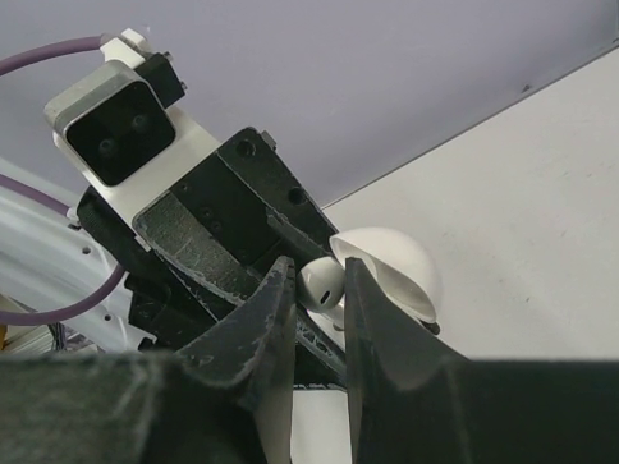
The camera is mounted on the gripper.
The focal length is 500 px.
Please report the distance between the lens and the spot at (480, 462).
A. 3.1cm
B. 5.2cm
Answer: A
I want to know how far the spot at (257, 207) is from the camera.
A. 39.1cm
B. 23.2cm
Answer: B
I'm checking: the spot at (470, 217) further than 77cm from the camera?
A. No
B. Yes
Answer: A
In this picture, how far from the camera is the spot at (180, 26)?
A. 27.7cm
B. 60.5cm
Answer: B
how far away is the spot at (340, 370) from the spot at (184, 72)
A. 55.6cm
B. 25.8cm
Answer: A
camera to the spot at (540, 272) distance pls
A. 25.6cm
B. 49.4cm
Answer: B
